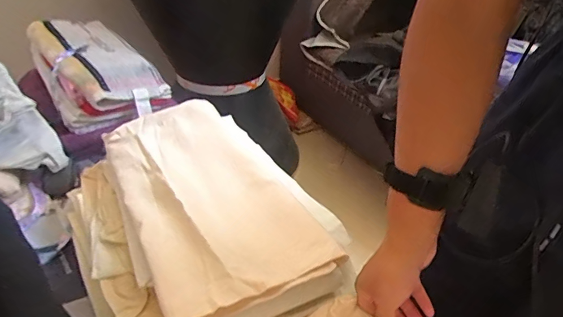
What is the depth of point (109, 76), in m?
0.81
